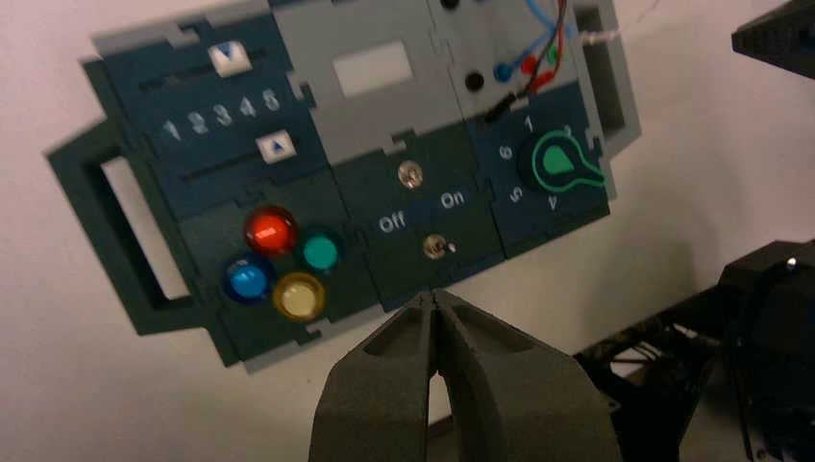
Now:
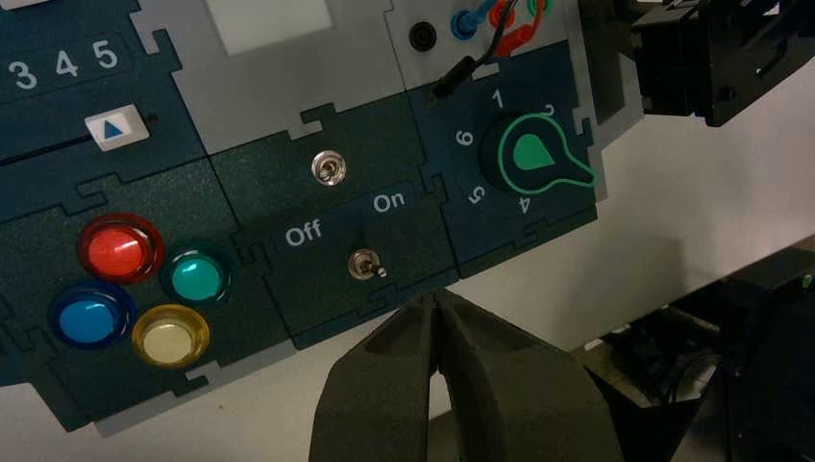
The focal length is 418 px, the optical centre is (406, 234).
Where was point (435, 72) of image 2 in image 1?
[484, 105]
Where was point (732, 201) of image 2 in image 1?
[731, 209]
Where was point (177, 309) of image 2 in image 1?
[304, 276]
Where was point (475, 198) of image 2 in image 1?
[515, 197]
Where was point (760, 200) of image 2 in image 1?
[757, 208]
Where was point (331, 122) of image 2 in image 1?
[411, 142]
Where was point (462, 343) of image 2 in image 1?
on the gripper
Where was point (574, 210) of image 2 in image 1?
[590, 206]
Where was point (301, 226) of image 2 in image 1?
[390, 216]
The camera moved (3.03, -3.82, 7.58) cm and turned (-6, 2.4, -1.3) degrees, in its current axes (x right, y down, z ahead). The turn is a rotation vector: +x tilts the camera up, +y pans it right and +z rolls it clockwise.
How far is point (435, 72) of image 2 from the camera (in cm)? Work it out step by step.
Match in image 1: (484, 105)
Lens distortion: small
With the camera's turn undone = (484, 105) rotated by (6, -2.4, 1.3) degrees = (472, 58)
Parallax in x = 472 - 435 = 37 px
Pixels from centre = 472 - 406 = 66 px
Depth = (focal length * move right - pixels from centre * move ahead) / parallax = (418 * 3.03 - 66 * 7.58) / 37 = (1266.54 - 500.28) / 37 = 766.26 / 37 = 20.7 cm
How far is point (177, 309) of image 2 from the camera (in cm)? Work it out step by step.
Match in image 1: (304, 276)
Lens distortion: small
With the camera's turn undone = (304, 276) rotated by (6, -2.4, 1.3) degrees = (285, 230)
Parallax in x = 285 - 177 = 108 px
Pixels from centre = 285 - 406 = -121 px
Depth = (focal length * move right - pixels from centre * move ahead) / parallax = (418 * 3.03 - (-121) * 7.58) / 108 = (1266.54 - (-917.18)) / 108 = 2183.72 / 108 = 20.2 cm
